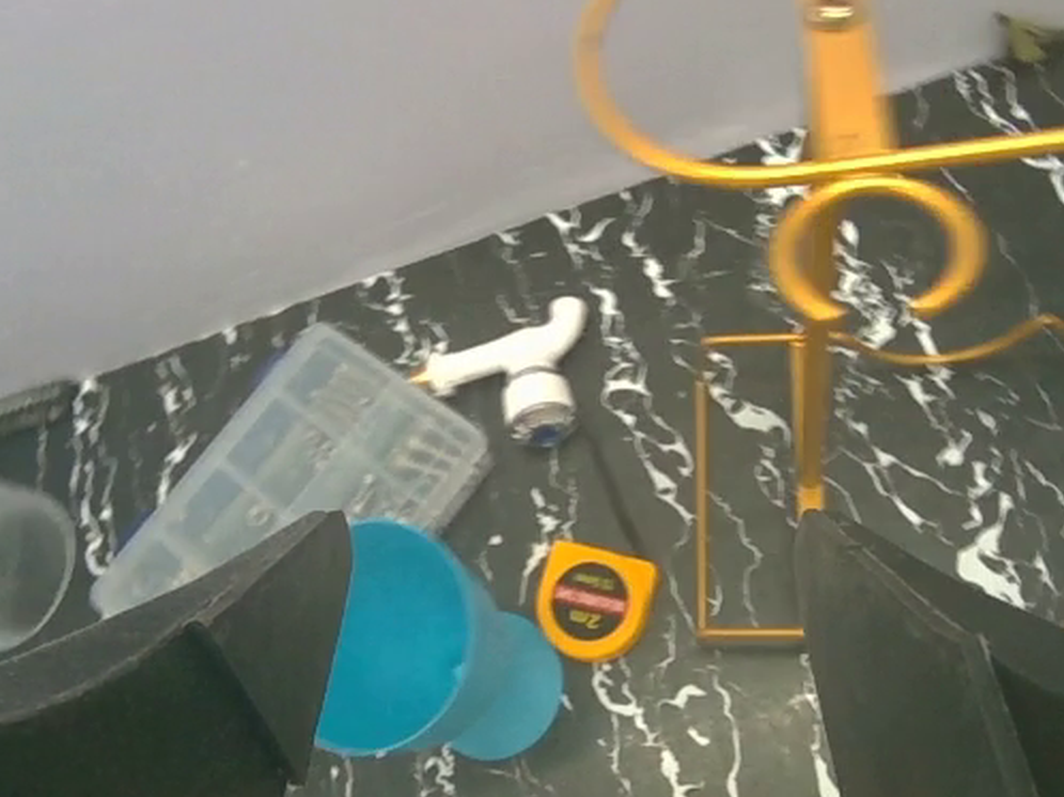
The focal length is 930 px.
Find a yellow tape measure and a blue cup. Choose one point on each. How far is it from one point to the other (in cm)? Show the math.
Yellow tape measure: pixel (597, 588), depth ≈ 47.2 cm
Blue cup: pixel (413, 678), depth ≈ 38.6 cm
Difference in the image plane ≈ 8.1 cm
Depth difference = 47.2 - 38.6 = 8.6 cm
Distance = sqrt(difference in the image plane^2 + depth difference^2) = sqrt(8.1^2 + 8.6^2) = 11.8 cm
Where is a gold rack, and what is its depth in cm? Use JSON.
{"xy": [862, 165], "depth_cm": 17.1}
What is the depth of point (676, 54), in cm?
51.3
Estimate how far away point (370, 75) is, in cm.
46.9
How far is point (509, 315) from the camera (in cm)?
56.8
